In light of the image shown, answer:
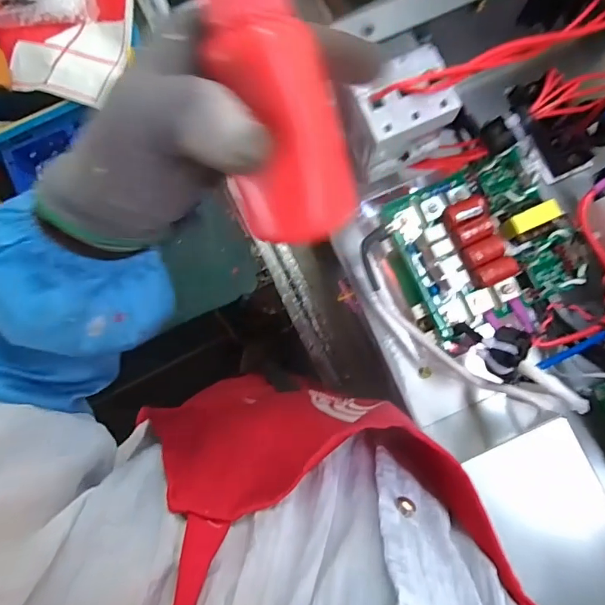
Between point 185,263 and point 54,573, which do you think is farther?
point 185,263

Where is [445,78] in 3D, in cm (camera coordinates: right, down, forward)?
(8.3, -13.1, 24.8)

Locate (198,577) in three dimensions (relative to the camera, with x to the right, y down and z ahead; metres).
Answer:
(-0.039, 0.103, 0.180)

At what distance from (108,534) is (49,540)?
2.3cm

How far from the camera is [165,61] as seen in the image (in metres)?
0.17

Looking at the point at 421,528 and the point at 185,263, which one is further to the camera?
the point at 185,263

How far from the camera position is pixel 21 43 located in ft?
1.97

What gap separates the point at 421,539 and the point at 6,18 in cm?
80.8

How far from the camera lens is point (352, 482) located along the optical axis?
0.25 m

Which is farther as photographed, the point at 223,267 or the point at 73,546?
the point at 223,267

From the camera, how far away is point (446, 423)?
357 millimetres

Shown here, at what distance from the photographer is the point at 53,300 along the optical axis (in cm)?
23.7

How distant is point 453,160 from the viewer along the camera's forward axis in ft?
1.05

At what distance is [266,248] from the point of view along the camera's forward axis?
0.67 metres

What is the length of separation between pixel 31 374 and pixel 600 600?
0.37 m

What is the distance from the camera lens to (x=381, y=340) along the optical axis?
0.37 m

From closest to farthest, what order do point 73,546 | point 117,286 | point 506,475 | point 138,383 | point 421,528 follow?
point 73,546, point 421,528, point 117,286, point 506,475, point 138,383

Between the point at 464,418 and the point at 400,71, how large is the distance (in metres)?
0.26

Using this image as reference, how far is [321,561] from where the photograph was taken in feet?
0.62

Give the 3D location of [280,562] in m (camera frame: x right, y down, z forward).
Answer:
(-0.008, 0.101, 0.185)

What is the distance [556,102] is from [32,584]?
37.7cm

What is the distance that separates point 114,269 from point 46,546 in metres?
0.13

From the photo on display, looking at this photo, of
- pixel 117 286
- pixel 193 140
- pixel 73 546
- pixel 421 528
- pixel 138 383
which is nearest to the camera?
pixel 193 140
